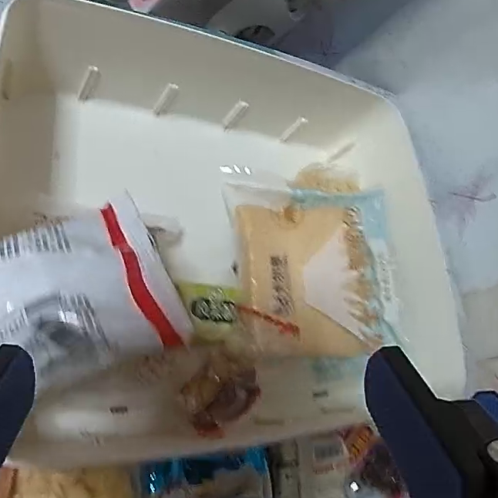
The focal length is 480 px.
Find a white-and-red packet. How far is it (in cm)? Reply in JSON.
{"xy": [82, 288], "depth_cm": 17.4}
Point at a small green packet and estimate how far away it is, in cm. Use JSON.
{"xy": [217, 307], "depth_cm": 30.3}
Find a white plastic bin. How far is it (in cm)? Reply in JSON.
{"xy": [189, 48], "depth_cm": 29.9}
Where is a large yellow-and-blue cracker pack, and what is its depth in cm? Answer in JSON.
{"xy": [305, 266], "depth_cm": 30.7}
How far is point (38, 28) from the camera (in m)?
0.263
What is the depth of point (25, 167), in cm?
29.4
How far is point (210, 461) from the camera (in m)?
0.257
